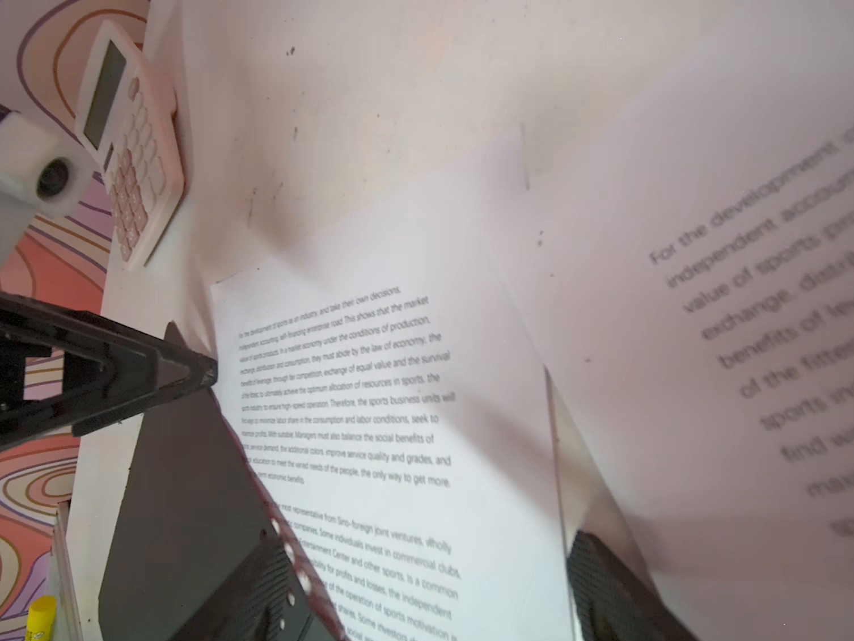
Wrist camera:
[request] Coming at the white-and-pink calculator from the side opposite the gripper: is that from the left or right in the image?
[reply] Left
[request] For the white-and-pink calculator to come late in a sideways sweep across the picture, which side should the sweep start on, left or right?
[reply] Right
